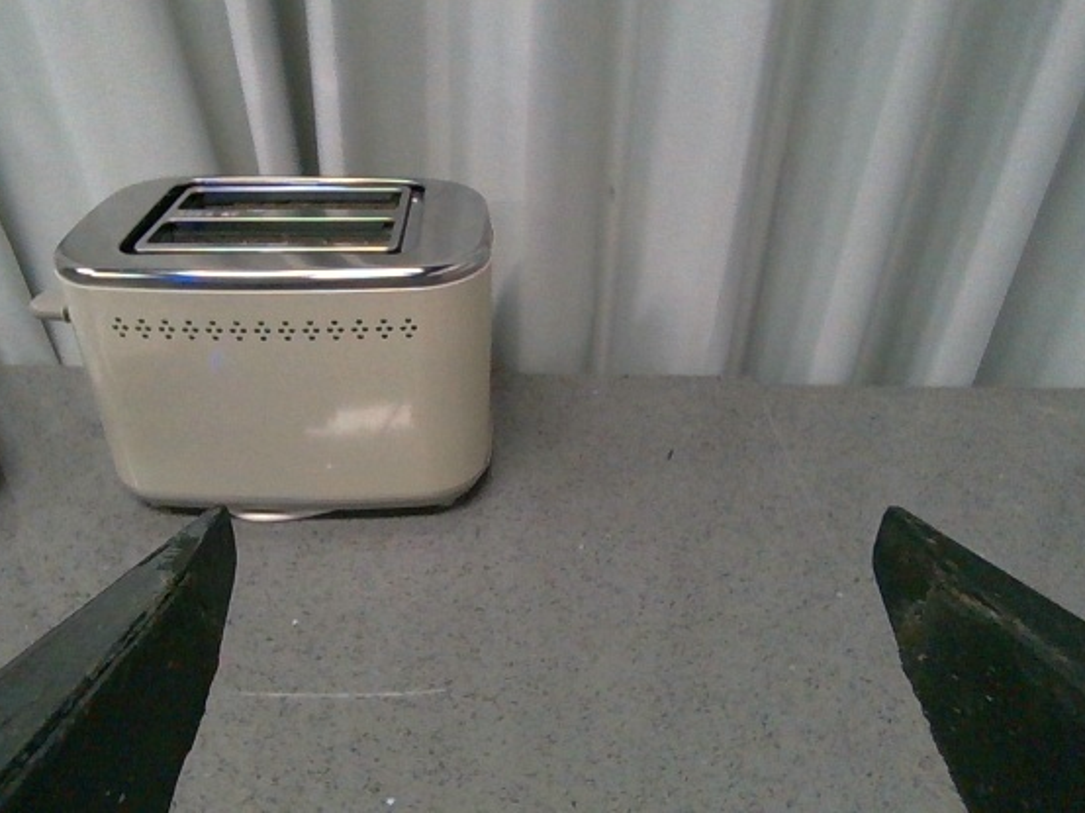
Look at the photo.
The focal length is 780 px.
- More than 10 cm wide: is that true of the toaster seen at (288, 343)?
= yes
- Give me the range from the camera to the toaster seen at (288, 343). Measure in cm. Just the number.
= 42.8
